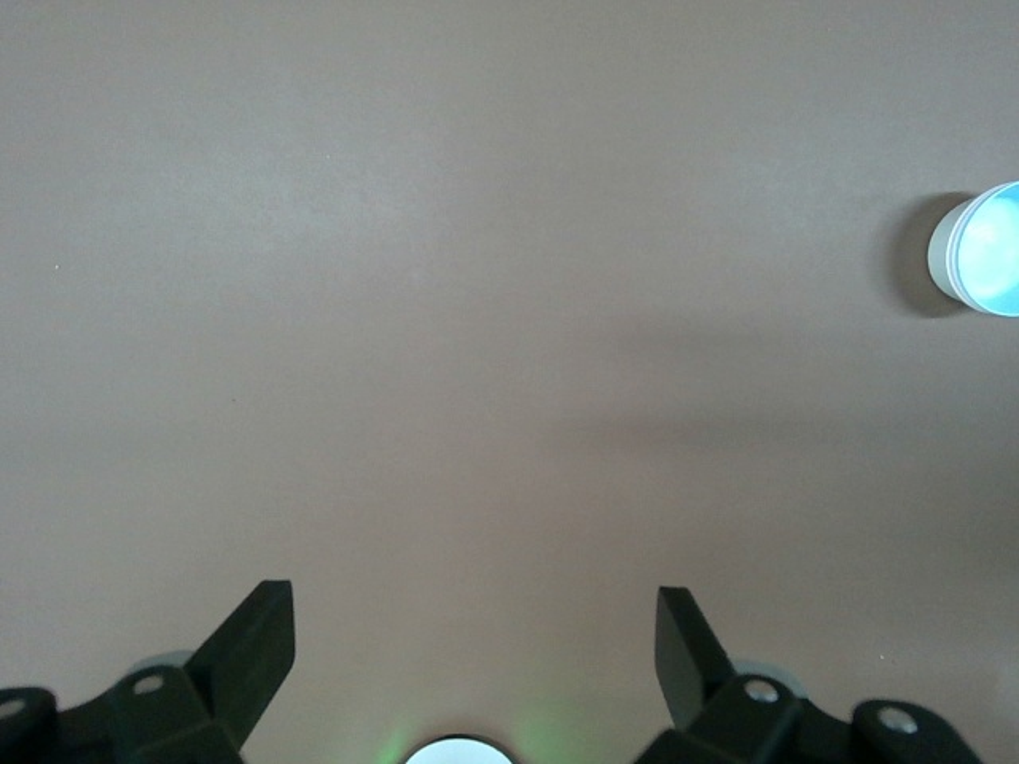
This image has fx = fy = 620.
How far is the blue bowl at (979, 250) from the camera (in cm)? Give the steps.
True span ≈ 9.6 cm
Edges: (972, 199), (972, 307)
Apparent span = 307 - 199 = 108 px
Depth = focal length × true span / apparent span = 620 × 9.6 / 108 = 55.1 cm
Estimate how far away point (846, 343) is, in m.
0.605
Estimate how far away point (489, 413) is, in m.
0.616
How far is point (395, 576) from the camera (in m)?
0.646
